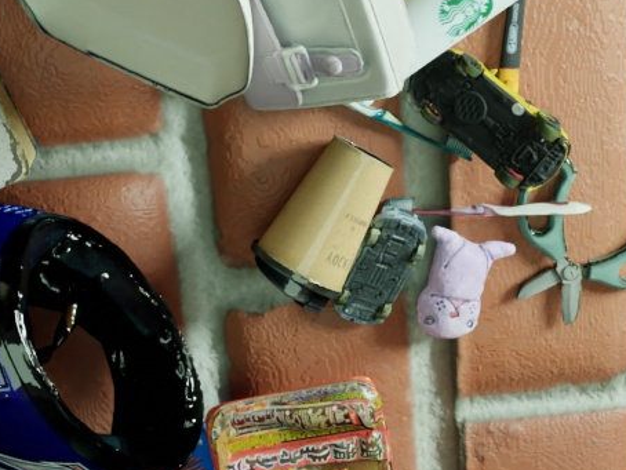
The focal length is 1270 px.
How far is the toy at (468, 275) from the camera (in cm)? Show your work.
Edge pixels: (457, 232), (433, 337)
True size parallel to the image plane ≈ 9.9 cm
Size in pixels = √((457 − 433)² + (337 − 232)²) = 108 px
Distance from the camera = focal length × true size ÷ size in pixels = 1270 × 9.9 ÷ 108 = 116.4 cm
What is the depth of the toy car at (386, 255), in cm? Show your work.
Edge pixels: (409, 199), (353, 322)
True size parallel to the image plane ≈ 12.4 cm
Size in pixels = √((409 − 353)² + (322 − 199)²) = 135 px
Distance from the camera = focal length × true size ÷ size in pixels = 1270 × 12.4 ÷ 135 = 116.7 cm
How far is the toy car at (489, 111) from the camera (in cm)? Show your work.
Edge pixels: (424, 65), (554, 178)
True size parallel to the image plane ≈ 15.0 cm
Size in pixels = √((554 − 424)² + (178 − 65)²) = 172 px
Distance from the camera = focal length × true size ÷ size in pixels = 1270 × 15.0 ÷ 172 = 110.8 cm
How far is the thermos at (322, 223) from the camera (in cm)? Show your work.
Edge pixels: (379, 158), (281, 290)
True size parallel to the image plane ≈ 14.5 cm
Size in pixels = √((379 − 281)² + (290 − 158)²) = 164 px
Distance from the camera = focal length × true size ÷ size in pixels = 1270 × 14.5 ÷ 164 = 112.3 cm
